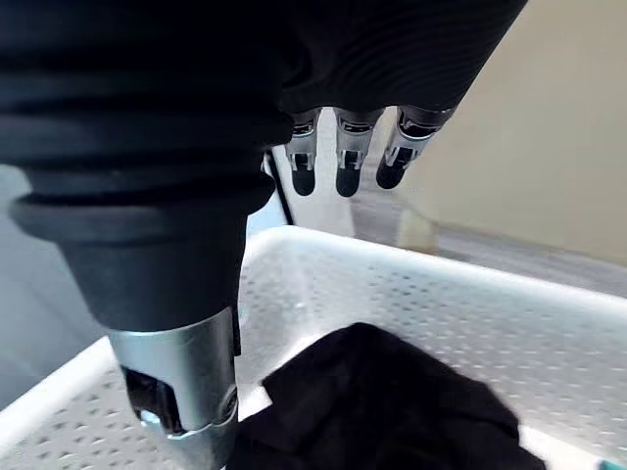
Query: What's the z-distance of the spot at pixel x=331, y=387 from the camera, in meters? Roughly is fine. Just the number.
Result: 0.29
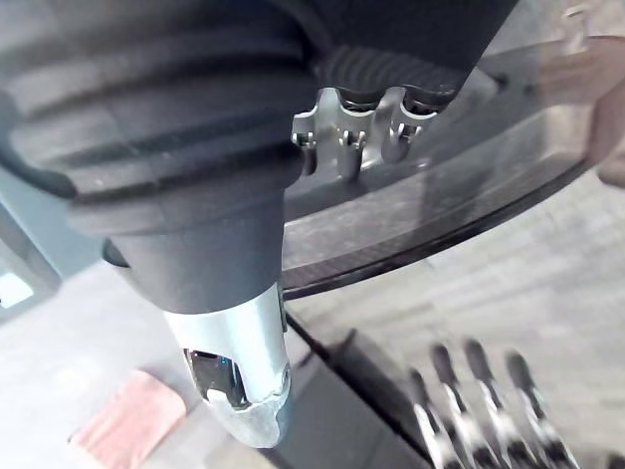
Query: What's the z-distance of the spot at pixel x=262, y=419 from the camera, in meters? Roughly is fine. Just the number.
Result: 0.09
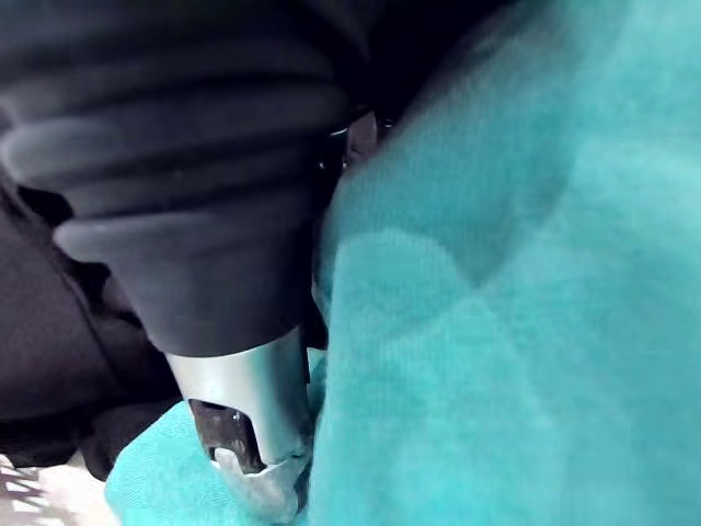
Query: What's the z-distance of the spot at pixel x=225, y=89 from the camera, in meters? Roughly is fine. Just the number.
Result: 0.08
